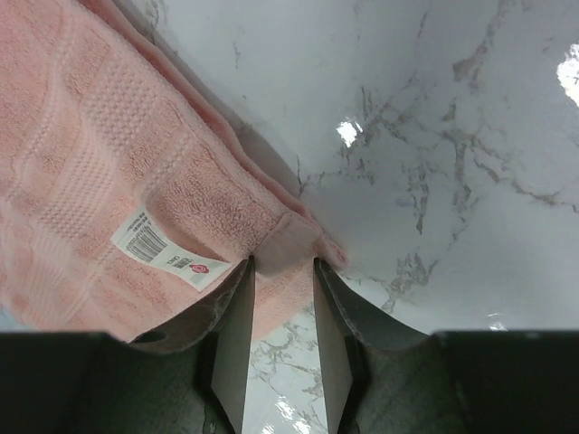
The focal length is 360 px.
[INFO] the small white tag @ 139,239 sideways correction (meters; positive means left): +0.07
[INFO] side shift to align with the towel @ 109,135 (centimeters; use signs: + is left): +8
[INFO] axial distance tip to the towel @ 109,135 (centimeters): 5
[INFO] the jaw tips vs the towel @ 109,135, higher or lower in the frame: lower
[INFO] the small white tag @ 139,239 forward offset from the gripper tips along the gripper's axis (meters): 0.02
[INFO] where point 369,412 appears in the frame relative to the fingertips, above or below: below
